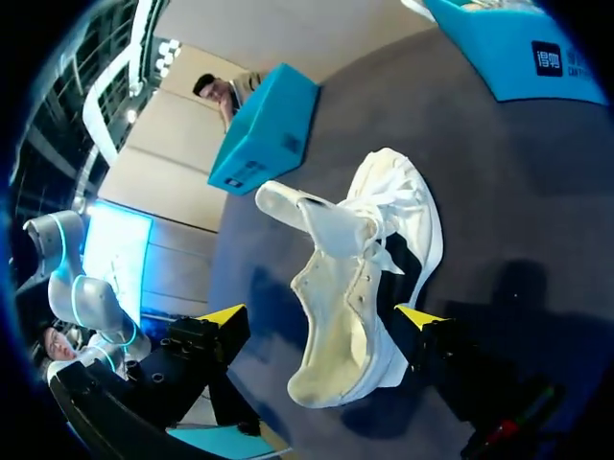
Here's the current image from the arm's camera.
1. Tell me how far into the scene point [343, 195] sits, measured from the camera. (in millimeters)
The camera is separated from point [343, 195] by 321 millimetres.
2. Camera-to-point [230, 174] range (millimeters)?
The range from the camera to point [230, 174] is 521 millimetres.
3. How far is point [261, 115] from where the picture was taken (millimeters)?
Point [261, 115] lies at roughly 361 millimetres from the camera.
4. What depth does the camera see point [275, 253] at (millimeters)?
Point [275, 253] sits 429 millimetres from the camera.
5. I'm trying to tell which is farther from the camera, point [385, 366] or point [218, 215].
Comparing point [385, 366] with point [218, 215], the object at greater depth is point [218, 215].
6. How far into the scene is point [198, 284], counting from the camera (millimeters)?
Point [198, 284] has a depth from the camera of 1687 millimetres.
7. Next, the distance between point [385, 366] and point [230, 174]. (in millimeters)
Point [230, 174] lies at a distance from point [385, 366] of about 570 millimetres.
